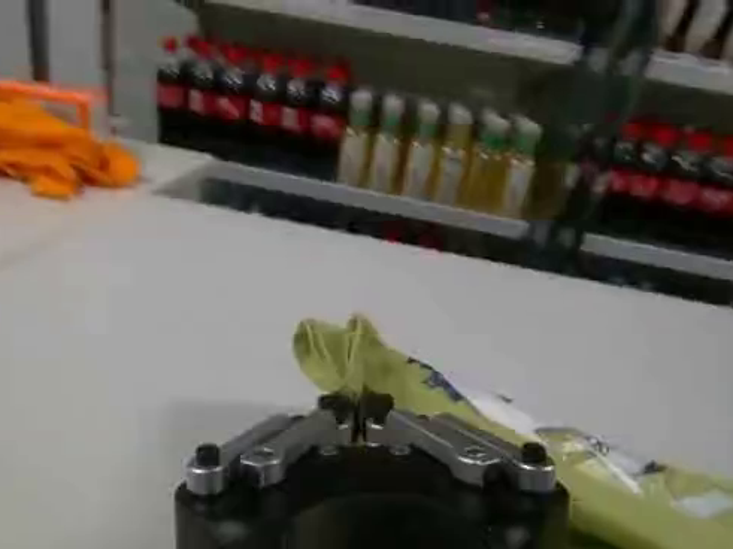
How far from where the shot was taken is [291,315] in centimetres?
40.5

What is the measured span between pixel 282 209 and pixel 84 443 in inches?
44.78

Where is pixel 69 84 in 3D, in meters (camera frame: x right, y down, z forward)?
(-1.063, -0.682, 1.676)

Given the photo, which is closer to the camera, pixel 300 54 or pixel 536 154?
pixel 536 154

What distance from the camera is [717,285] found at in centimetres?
136.6

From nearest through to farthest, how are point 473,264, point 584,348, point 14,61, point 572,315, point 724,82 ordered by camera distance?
point 584,348 → point 572,315 → point 473,264 → point 724,82 → point 14,61

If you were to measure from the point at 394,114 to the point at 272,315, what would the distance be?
793 millimetres

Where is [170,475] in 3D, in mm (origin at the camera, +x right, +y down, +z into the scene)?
(-98, 100, 237)

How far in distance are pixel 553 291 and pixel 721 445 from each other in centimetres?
23.3

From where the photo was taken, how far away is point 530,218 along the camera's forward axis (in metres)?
1.11

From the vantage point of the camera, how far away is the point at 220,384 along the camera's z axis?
307 millimetres

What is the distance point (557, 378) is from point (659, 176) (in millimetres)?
888

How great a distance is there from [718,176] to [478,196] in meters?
0.49

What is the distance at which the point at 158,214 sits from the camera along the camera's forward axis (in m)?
0.55

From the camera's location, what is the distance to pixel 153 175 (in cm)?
69.6

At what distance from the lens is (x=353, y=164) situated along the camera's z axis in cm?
110.6

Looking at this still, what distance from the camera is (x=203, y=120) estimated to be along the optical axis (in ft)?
3.57

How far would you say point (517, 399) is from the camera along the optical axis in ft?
1.19

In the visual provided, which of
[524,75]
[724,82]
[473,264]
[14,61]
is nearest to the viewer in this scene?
[473,264]

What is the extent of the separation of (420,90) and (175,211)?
935 mm

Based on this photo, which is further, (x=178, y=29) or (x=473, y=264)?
(x=178, y=29)

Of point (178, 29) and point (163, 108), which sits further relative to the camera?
point (178, 29)

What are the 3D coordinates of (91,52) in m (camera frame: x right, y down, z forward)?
(-0.950, -0.767, 1.628)
